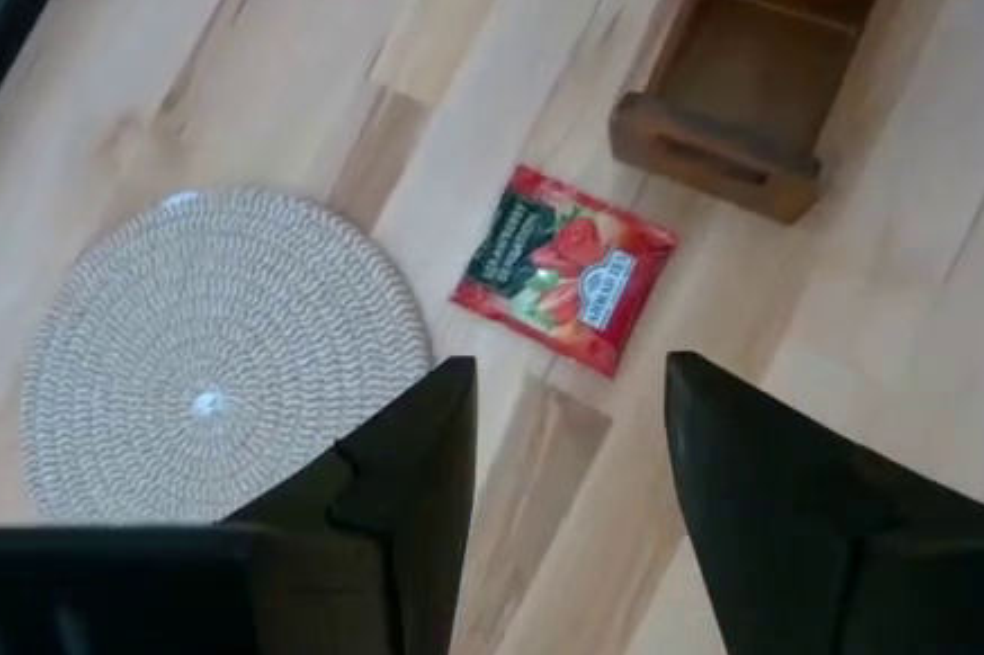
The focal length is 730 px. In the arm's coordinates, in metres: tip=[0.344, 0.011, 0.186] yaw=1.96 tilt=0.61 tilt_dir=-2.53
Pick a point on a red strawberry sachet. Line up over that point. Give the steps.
Red strawberry sachet: pixel (566, 264)
Spot straight below the gripper: (611, 424)
Offset right in the picture ≈ -0.017 m
Offset up in the picture ≈ 0.065 m
Picture right, in the arm's axes = (cos(yaw), sin(yaw)) = (cos(1.96), sin(1.96)) = (-0.379, 0.925)
Picture up, in the arm's axes = (-sin(yaw), cos(yaw)) = (-0.925, -0.379)
Move = offset right × picture right + offset up × picture up = -0.017 × (-0.379, 0.925) + 0.065 × (-0.925, -0.379) = (-0.054, -0.040) m
Target = tip + move = (0.344, 0.011) + (-0.054, -0.040) = (0.290, -0.029) m
Length of the move = √((-0.054)² + (-0.040)²) = 0.067 m
Lined up before moving (within 0.02 m)? 0.067 ≥ 0.02, so no
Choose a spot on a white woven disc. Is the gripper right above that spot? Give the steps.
White woven disc: pixel (230, 338)
Spot straight below the gripper: (611, 424)
Offset right in the picture ≈ -0.166 m
Offset up in the picture ≈ 0.039 m
Picture right, in the arm's axes = (cos(yaw), sin(yaw)) = (cos(1.96), sin(1.96)) = (-0.379, 0.925)
Picture up, in the arm's axes = (-sin(yaw), cos(yaw)) = (-0.925, -0.379)
Move = offset right × picture right + offset up × picture up = -0.166 × (-0.379, 0.925) + 0.039 × (-0.925, -0.379) = (0.027, -0.168) m
Target = tip + move = (0.344, 0.011) + (0.027, -0.168) = (0.371, -0.157) m
Length of the move = √(0.027² + (-0.168)²) = 0.170 m
Lined up (within 0.02 m)? 0.170 ≥ 0.02, so no
